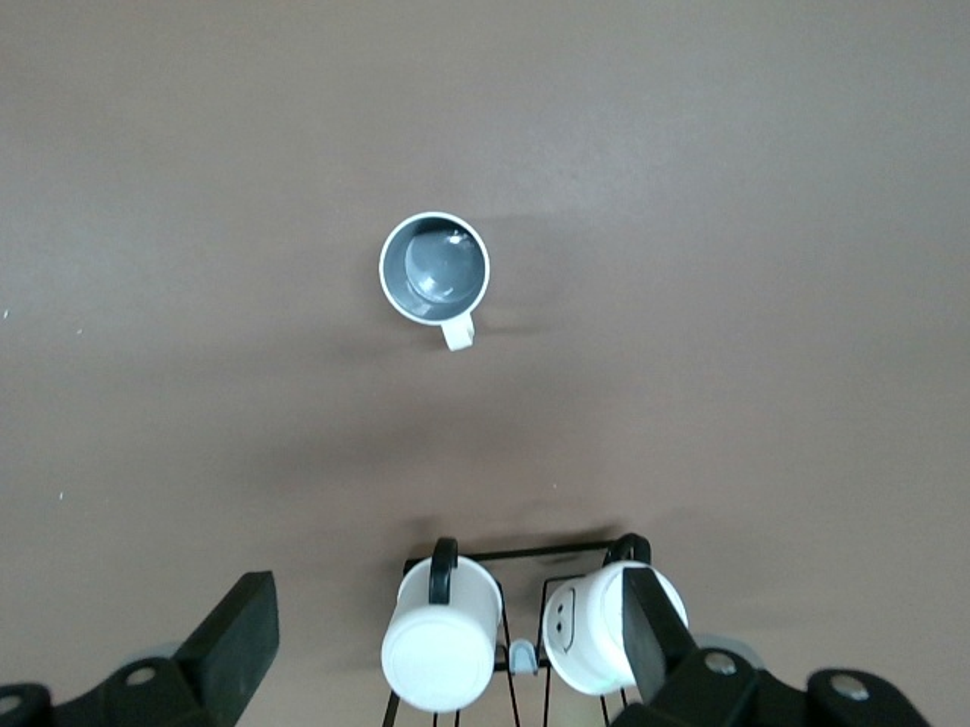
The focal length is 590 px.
What planar move lines the claw up with the cup seen at (440, 639), no forward motion? In millimetres, please. Left 23 millimeters / down 177 millimeters.
How far from the camera would you say the cup seen at (440, 639) is? In millimetres, please. 438 millimeters.
